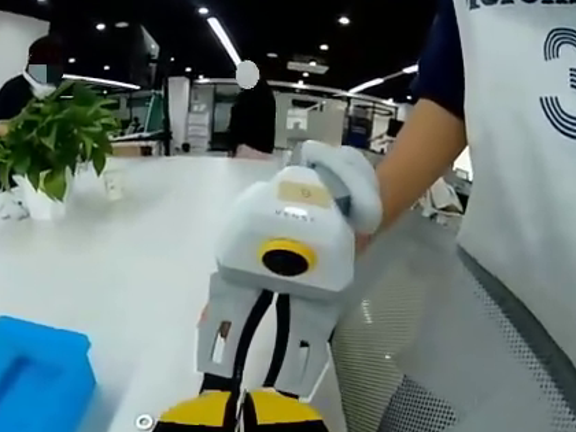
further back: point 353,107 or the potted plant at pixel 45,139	point 353,107
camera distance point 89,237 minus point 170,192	-367 mm
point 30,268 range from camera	328 mm
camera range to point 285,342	156 mm
